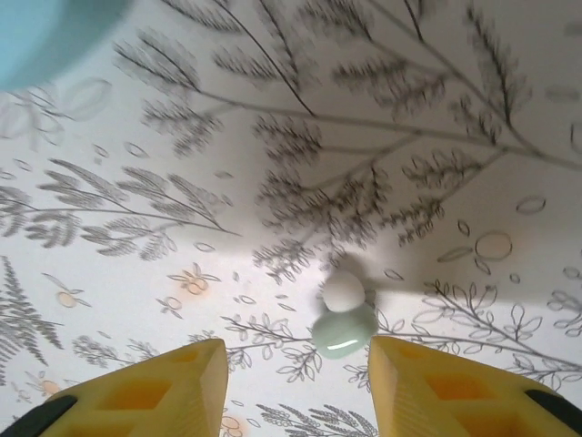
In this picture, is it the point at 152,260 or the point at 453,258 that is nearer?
the point at 453,258

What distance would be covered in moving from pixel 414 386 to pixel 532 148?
0.200ft

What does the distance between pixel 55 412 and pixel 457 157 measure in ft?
0.321

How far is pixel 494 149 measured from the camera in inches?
3.34

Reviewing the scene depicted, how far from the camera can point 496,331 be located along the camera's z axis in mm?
105

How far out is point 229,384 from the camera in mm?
144

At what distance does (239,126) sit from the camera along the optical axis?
0.098 m

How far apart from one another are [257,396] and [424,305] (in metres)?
0.079

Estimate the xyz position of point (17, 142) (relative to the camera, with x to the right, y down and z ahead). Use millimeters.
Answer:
(-94, -26, 119)

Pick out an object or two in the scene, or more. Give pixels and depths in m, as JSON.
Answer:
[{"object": "mint-teal earbud", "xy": [343, 320], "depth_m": 0.107}, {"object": "leaf-printed desk", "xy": [272, 137], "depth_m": 0.097}]

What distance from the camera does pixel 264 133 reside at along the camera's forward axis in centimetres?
9.7

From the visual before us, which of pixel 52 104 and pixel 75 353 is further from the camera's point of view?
pixel 75 353

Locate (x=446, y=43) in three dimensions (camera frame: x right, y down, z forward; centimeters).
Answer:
(3.4, -3.9, 7.8)

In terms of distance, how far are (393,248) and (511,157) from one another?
37mm

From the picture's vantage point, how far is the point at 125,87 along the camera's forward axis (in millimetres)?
101

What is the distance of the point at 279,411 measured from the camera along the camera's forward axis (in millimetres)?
144

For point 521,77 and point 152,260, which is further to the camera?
point 152,260

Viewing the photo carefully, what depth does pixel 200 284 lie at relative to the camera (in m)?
0.125
